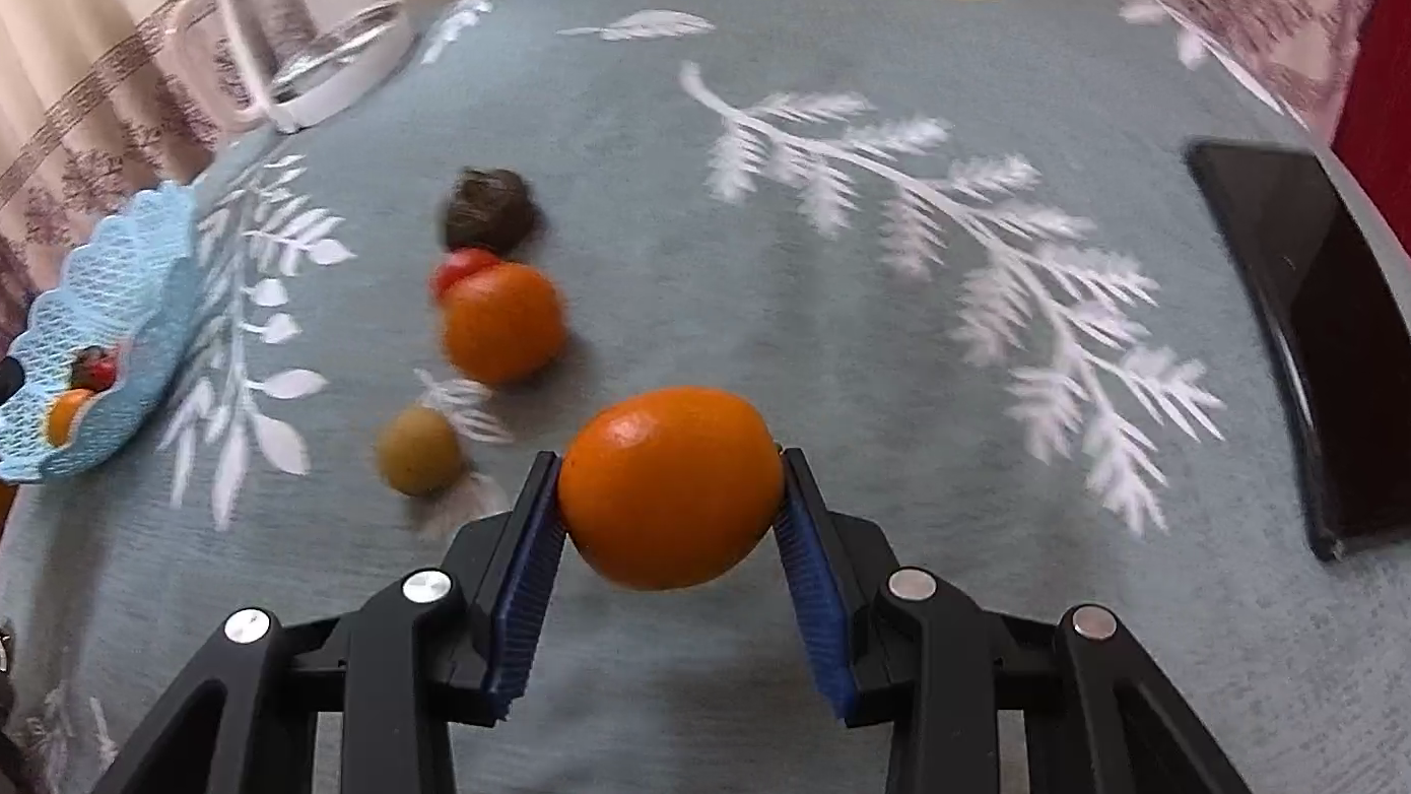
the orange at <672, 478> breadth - 39 mm.
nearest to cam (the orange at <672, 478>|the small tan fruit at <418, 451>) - The orange.
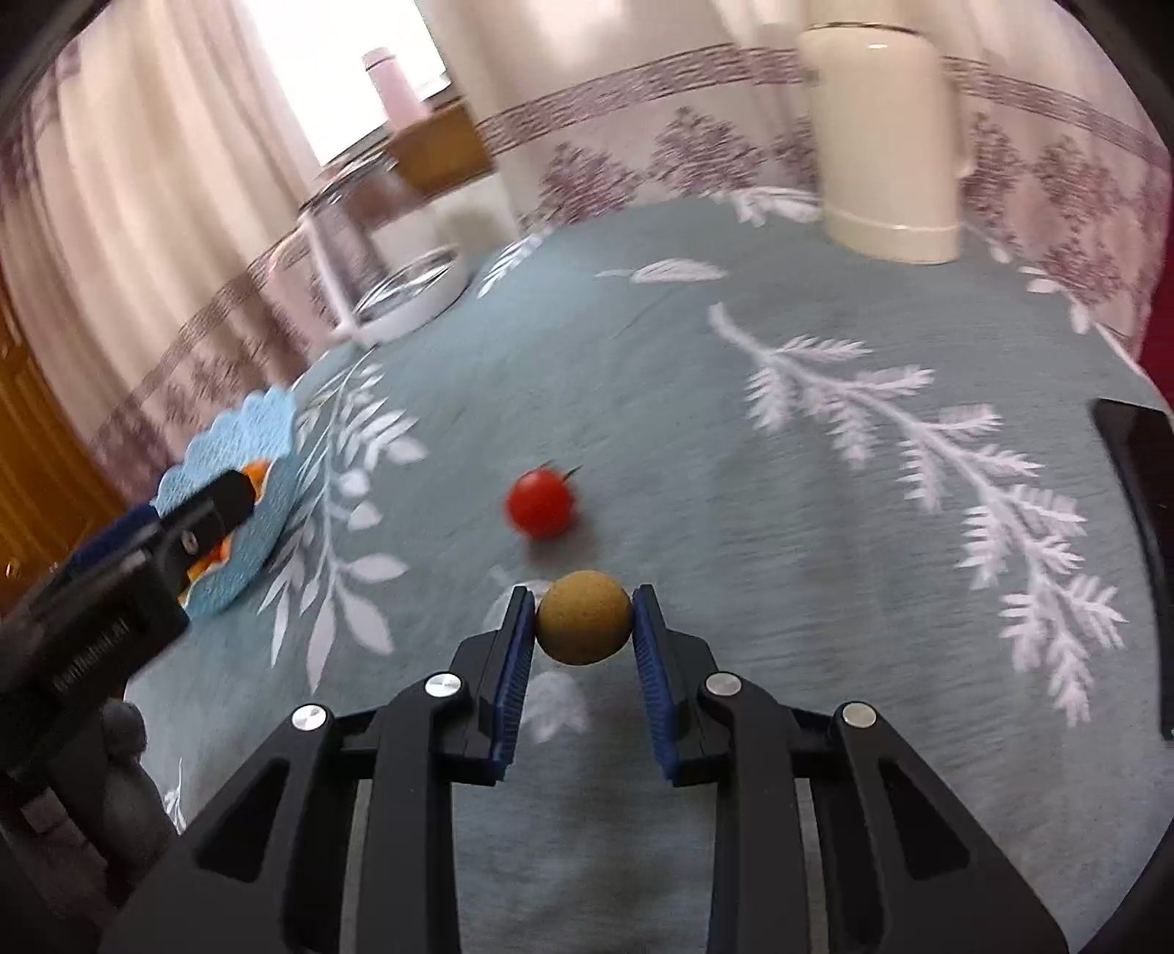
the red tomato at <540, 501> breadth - 27 mm.
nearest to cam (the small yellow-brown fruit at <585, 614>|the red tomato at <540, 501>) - The small yellow-brown fruit.
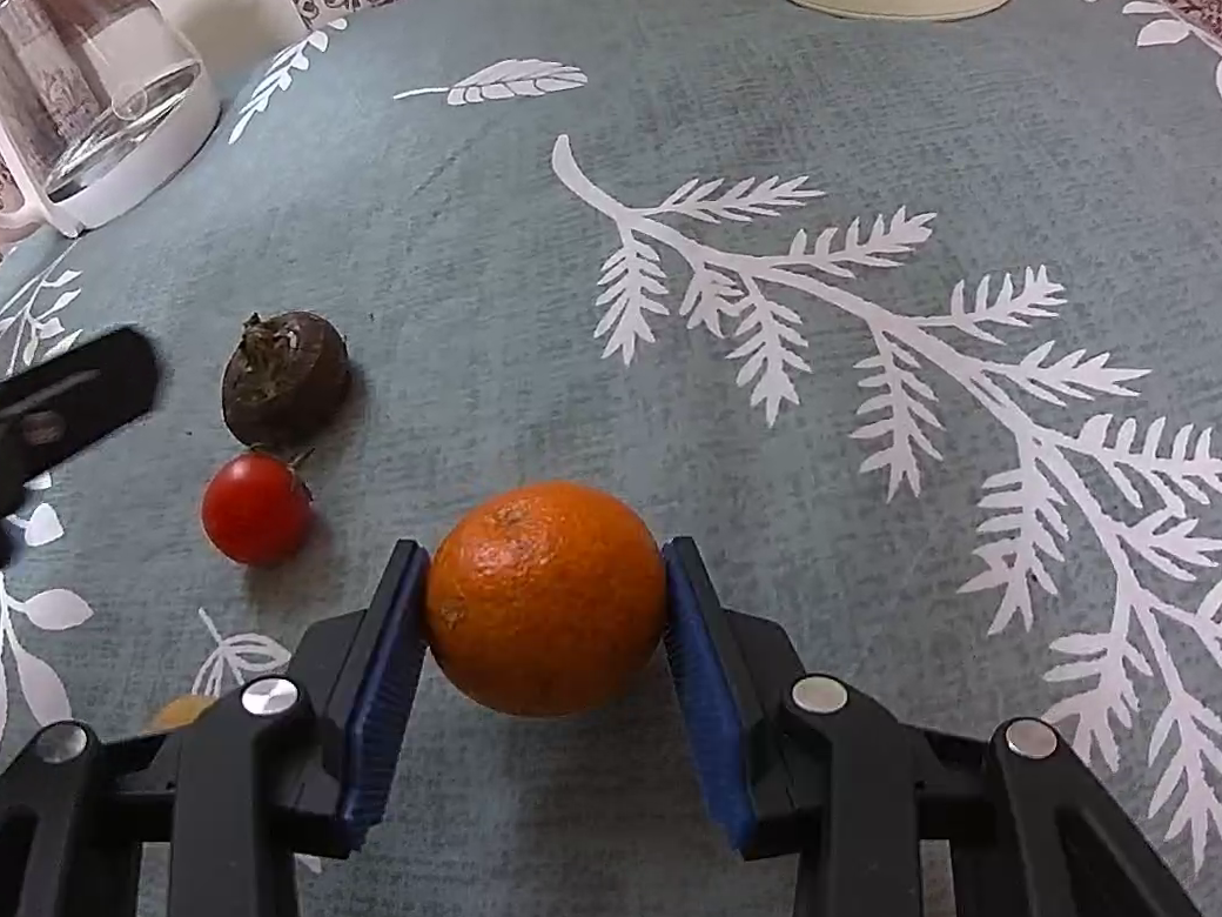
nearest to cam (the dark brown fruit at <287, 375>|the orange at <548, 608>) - The orange.
